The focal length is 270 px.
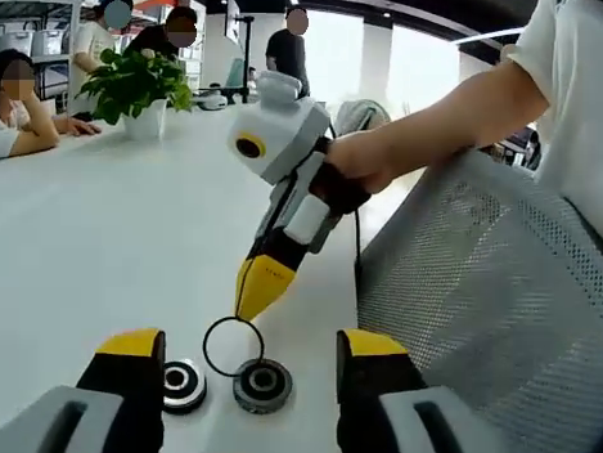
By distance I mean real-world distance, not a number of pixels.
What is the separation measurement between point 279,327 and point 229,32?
211.8 centimetres

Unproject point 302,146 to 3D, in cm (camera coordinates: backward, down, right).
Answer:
(-20.3, -6.2, 0.2)

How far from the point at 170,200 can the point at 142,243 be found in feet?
0.427

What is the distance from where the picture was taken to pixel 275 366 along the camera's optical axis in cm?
18.0

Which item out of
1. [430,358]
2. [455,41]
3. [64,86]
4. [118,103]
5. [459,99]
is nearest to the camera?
[430,358]

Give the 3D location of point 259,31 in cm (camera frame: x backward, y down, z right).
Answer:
(-452.1, -401.1, -73.4)

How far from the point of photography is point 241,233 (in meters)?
0.356

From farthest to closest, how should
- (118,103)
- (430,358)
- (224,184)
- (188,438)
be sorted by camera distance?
(118,103) > (224,184) > (430,358) > (188,438)

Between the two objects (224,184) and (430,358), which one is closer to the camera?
(430,358)

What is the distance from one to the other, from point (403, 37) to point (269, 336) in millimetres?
6313

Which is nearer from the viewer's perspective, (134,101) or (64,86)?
(134,101)

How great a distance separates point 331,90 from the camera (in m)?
5.045

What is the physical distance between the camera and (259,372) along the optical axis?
172 mm

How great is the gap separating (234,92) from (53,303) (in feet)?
6.336

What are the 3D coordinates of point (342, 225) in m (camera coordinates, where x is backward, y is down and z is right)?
(-0.418, -0.001, 0.064)

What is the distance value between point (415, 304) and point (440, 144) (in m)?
0.157

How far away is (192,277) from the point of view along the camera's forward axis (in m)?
0.268

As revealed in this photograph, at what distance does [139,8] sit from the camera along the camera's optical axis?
2529 millimetres

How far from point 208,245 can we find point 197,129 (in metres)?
0.741

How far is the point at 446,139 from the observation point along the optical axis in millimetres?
242

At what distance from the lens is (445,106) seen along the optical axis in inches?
9.35

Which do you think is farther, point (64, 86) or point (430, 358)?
point (64, 86)

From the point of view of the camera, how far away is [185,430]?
0.134 metres
